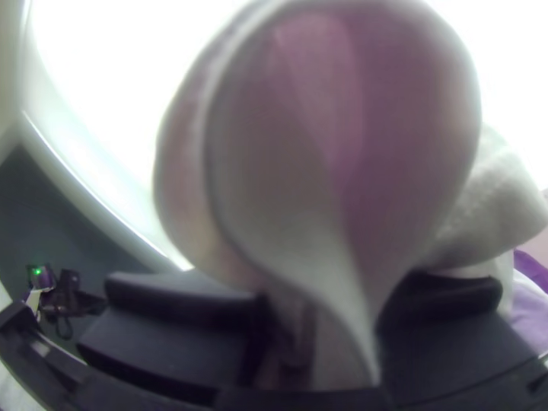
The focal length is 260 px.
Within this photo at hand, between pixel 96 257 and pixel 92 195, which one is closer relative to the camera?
pixel 92 195

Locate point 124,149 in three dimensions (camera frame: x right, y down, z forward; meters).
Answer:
(-0.501, -0.167, 0.750)

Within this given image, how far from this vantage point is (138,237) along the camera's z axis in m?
1.32

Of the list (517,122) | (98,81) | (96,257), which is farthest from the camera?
(96,257)

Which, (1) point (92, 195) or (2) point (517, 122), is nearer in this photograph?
(2) point (517, 122)

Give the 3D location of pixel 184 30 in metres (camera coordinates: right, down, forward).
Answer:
(-0.189, -0.332, 0.408)

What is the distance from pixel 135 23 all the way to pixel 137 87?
0.17 m

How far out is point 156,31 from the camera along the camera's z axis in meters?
0.42

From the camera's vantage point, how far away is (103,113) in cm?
65.2

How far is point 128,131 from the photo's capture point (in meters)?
0.68

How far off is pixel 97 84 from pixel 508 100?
99.3 centimetres

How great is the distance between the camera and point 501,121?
1.105 ft

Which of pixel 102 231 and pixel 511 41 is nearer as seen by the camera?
pixel 511 41

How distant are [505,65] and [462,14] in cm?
12.2

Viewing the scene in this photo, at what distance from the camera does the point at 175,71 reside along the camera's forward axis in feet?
1.60

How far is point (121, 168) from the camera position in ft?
2.76

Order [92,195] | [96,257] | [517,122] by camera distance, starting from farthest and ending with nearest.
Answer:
[96,257], [92,195], [517,122]

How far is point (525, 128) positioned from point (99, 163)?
132.4 centimetres

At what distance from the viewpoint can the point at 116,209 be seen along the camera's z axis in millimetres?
1146

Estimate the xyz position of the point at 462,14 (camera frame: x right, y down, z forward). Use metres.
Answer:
(0.286, -0.290, 0.242)

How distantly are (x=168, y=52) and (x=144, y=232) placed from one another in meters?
0.98

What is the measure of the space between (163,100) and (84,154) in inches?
24.11

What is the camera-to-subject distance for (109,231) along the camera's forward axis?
154.3 cm
